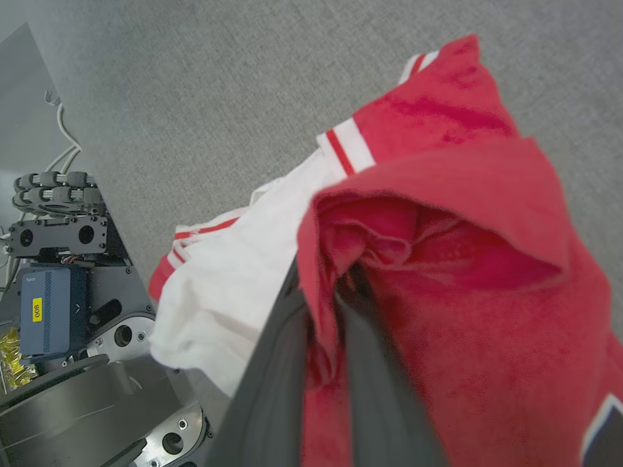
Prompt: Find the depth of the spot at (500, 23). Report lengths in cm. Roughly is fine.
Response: 14cm.

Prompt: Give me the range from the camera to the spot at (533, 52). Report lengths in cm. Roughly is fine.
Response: 13cm.

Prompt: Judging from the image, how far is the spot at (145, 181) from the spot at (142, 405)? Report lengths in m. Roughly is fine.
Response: 0.27m.

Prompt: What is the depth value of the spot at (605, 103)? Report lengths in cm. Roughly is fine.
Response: 13cm.

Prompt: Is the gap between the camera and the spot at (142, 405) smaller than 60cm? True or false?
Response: True.

